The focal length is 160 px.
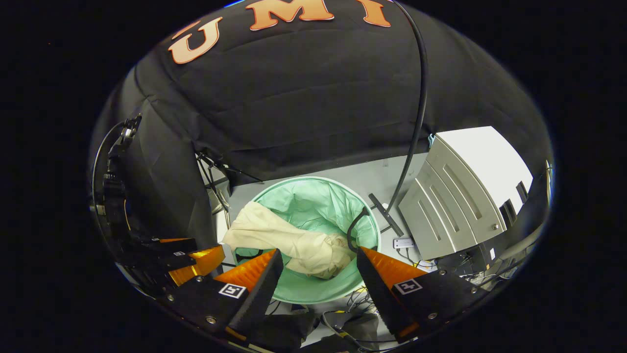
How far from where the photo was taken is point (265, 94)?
62.4 centimetres

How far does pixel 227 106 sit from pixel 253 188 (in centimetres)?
67.3

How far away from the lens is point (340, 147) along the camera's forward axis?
0.953m

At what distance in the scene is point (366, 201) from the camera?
2.880 feet

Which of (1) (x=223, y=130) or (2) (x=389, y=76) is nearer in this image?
(2) (x=389, y=76)

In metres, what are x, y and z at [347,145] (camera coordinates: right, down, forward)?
(0.205, -0.245, 0.948)

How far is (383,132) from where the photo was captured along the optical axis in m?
0.879

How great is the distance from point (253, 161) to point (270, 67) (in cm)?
64.9

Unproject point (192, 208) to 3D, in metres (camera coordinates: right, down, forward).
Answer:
(-0.729, 0.189, 0.715)

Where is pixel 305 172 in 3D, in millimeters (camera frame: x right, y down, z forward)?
(-58, -61, 1064)

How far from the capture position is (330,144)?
0.931 m

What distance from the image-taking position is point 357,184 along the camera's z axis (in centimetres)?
96.2

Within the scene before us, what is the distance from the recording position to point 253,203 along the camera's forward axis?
0.443 meters

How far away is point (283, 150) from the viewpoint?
925 mm

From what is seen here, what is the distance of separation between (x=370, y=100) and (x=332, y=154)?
450 millimetres

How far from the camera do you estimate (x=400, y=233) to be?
70.3 cm

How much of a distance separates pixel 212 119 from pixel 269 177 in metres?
0.594

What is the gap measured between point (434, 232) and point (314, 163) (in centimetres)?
83.2

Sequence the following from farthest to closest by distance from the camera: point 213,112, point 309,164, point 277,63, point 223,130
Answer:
point 309,164 → point 223,130 → point 213,112 → point 277,63

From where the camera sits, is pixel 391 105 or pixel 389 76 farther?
pixel 391 105

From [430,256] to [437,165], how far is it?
1.504 ft

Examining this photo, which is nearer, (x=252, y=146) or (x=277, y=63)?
(x=277, y=63)

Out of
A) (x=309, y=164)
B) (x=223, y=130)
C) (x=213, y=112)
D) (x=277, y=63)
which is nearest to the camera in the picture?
(x=277, y=63)
